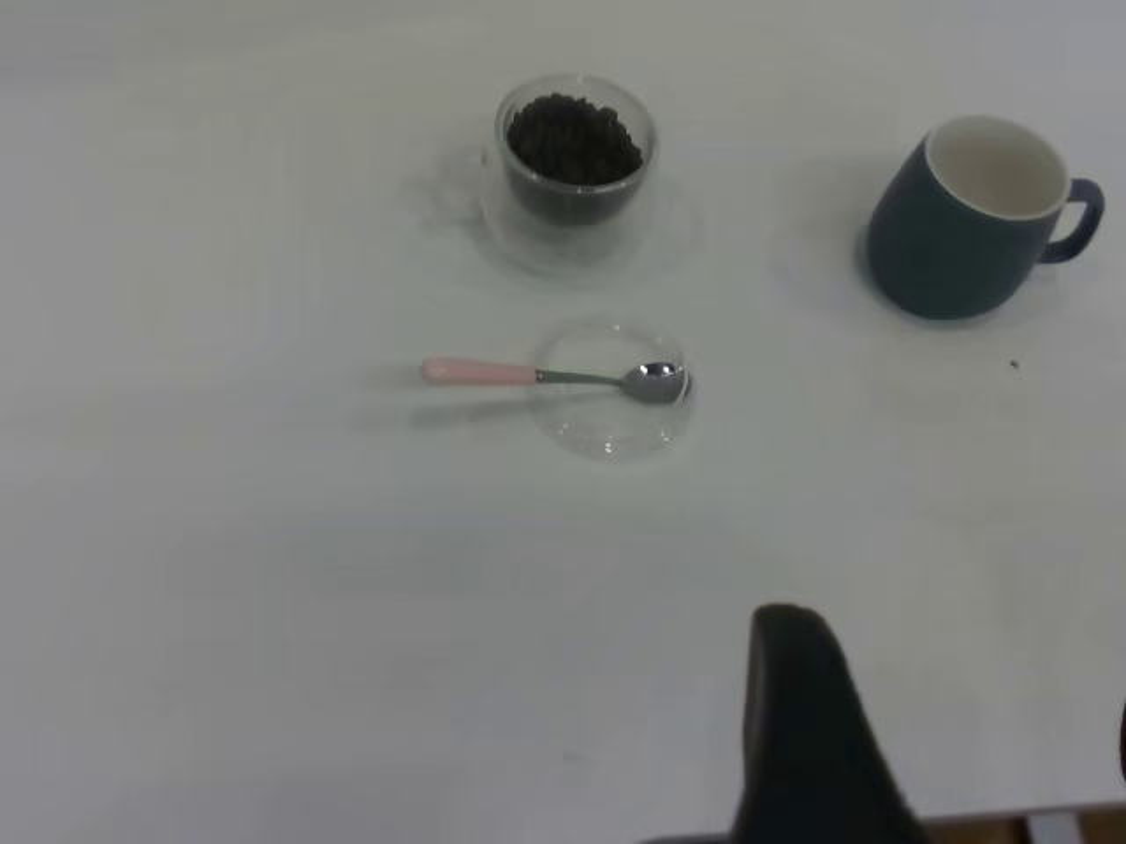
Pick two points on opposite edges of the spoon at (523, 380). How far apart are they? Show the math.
True size ≈ 14.1 cm
Opposite edges: (424, 379), (690, 383)
Size in pixels = √((690 - 424)² + (383 - 379)²) = 266 px
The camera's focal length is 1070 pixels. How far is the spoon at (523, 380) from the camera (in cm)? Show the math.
Depth = focal length · true size / size in pixels = 1070 · 14.1 / 266 = 56.7 cm
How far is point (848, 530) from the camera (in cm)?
54.8
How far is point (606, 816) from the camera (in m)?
0.463
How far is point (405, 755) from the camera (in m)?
0.465
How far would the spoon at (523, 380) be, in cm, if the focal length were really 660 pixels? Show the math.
Depth = focal length · true size / size in pixels = 660 · 14.1 / 266 = 35.0 cm
